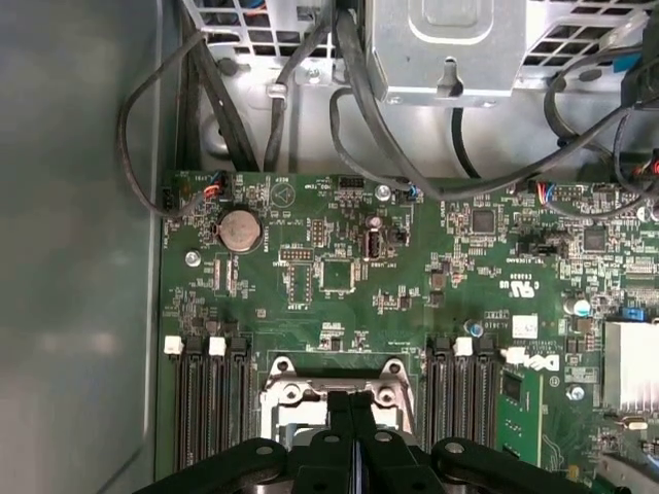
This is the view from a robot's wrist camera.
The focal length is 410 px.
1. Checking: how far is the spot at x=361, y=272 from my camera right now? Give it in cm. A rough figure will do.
The spot at x=361, y=272 is at a depth of 21 centimetres.
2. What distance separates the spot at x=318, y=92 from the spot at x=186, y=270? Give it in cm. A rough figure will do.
Going straight from the spot at x=318, y=92 to the spot at x=186, y=270 covers 12 centimetres.
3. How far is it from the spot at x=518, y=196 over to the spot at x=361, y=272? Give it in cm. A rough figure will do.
The estimated distance from the spot at x=361, y=272 to the spot at x=518, y=196 is 9 centimetres.
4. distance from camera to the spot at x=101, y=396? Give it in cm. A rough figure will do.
The camera sees the spot at x=101, y=396 at a depth of 16 centimetres.
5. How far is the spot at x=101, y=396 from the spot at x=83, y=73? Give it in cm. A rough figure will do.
The direct distance between the spot at x=101, y=396 and the spot at x=83, y=73 works out to 12 centimetres.
